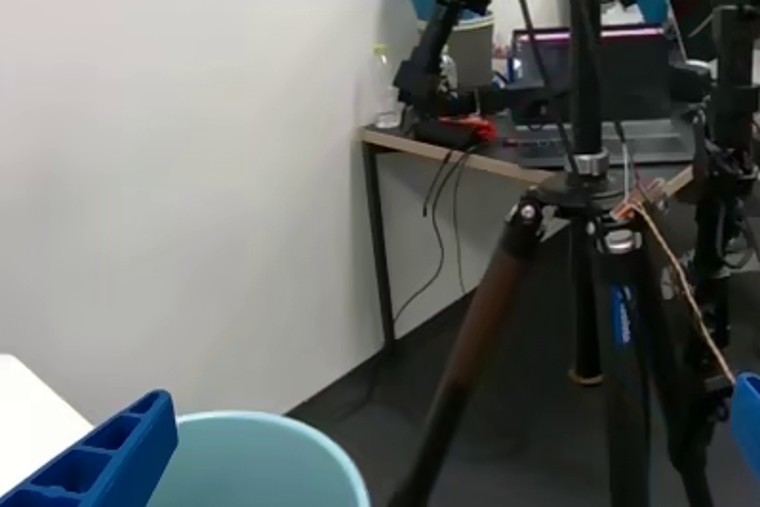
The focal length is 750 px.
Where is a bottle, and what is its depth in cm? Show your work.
Location: (385, 117)
Endpoints: (385, 44), (385, 126)
Size in the image = 126 - 44 = 82 px
Actual size: about 20.6 cm
Distance from the camera = focal length * actual size / size in the image = 750 * 20.6 / 82 = 188.4 cm
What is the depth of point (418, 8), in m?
1.872
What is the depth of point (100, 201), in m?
1.412
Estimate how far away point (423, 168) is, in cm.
208.1
